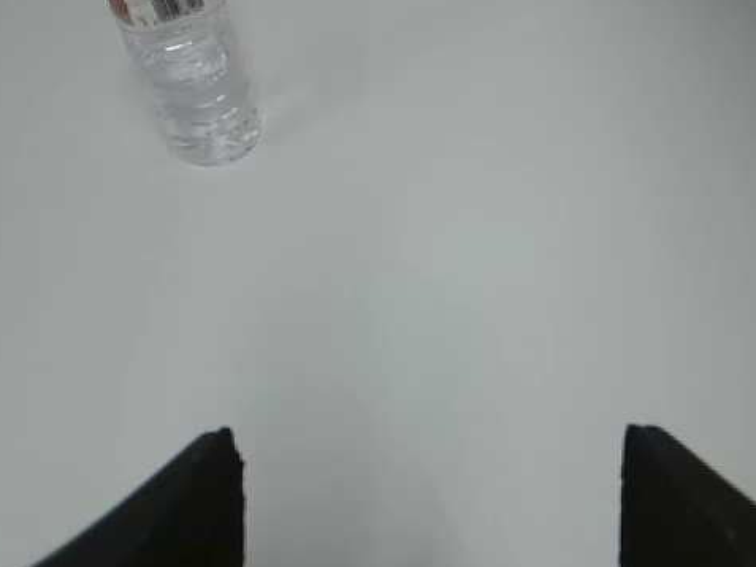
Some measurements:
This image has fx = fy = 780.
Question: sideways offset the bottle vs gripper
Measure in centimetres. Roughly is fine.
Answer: 13 cm to the left

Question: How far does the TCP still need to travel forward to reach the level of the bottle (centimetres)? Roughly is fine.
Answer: 35 cm

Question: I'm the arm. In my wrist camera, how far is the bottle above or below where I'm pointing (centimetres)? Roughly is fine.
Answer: 5 cm up

